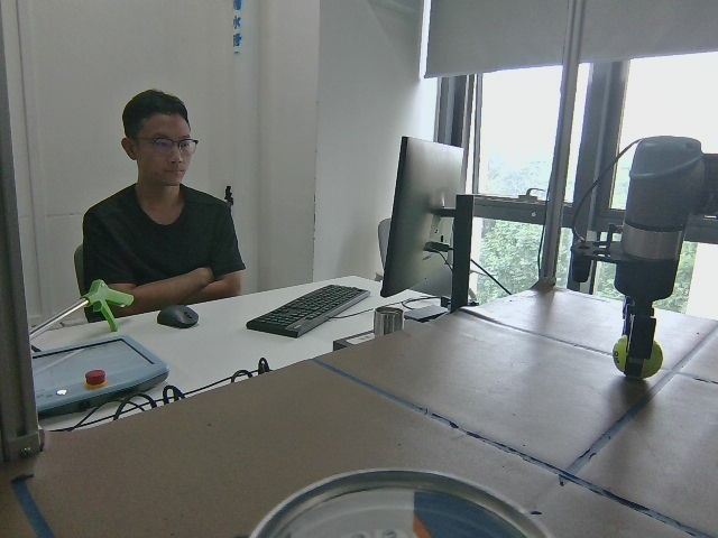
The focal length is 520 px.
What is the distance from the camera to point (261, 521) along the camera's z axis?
440mm

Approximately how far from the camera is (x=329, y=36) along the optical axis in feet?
7.749

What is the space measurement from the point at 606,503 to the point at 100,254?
1.433 m

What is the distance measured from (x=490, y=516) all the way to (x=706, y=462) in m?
0.278

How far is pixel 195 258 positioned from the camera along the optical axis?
64.60 inches

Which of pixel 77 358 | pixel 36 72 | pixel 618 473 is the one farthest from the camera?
pixel 36 72

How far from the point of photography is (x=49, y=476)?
0.483m

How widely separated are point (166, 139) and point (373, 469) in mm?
1278

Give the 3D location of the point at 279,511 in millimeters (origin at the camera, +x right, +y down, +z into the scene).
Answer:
(-69, 208, 453)

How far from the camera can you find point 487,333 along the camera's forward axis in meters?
0.967

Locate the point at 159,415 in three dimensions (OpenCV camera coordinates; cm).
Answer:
(-23.3, 16.8, 61.0)

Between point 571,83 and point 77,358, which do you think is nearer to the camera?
point 77,358

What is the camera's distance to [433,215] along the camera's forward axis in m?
1.232

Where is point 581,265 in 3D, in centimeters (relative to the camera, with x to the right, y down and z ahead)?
(30.7, -1.0, 72.2)

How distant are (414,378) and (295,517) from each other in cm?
33.4

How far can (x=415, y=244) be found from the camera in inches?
45.11

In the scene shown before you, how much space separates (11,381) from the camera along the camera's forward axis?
1.592 ft

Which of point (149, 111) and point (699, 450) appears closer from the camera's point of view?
point (699, 450)

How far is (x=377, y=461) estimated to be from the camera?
53.6 centimetres

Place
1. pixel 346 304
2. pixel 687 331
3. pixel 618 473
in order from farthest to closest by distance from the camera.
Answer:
pixel 346 304 > pixel 687 331 > pixel 618 473

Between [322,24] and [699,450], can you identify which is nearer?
[699,450]

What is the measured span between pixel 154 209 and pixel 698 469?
1.482m

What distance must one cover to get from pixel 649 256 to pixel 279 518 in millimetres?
548
